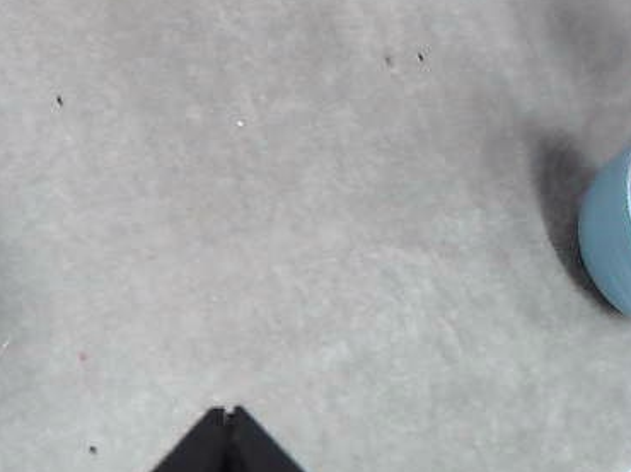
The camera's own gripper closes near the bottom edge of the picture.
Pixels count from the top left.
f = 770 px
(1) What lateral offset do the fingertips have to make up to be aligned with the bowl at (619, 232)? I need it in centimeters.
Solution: 20.7 centimeters to the right
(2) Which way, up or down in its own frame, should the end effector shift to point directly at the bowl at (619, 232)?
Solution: down
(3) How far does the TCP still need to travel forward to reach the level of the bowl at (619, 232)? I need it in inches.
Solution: 11.4 inches
